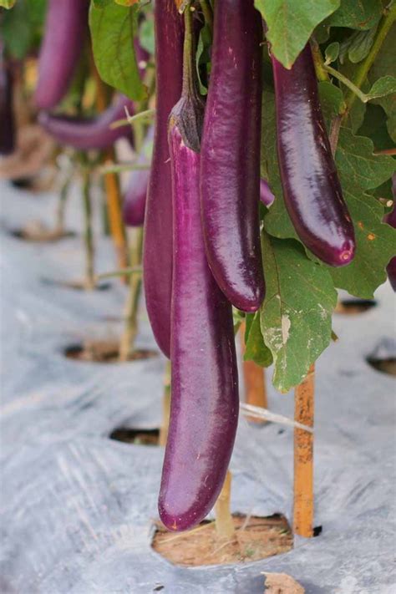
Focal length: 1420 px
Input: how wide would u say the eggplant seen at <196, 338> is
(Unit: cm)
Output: 4.0 centimetres.
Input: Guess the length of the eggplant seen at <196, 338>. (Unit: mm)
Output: 327 millimetres.
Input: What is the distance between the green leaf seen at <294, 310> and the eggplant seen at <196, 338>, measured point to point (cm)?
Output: 8.2 centimetres.
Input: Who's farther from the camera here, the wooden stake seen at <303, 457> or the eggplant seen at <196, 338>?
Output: The wooden stake.
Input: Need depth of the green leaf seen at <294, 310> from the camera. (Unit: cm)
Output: 94.9 centimetres.
